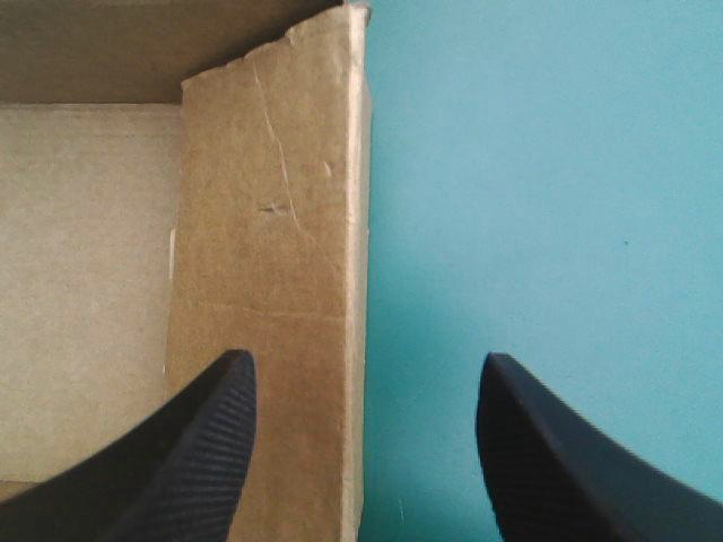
> From fingertips to the brown cardboard box at (154, 281), what's the distance (inches)? Just the number.
6.8
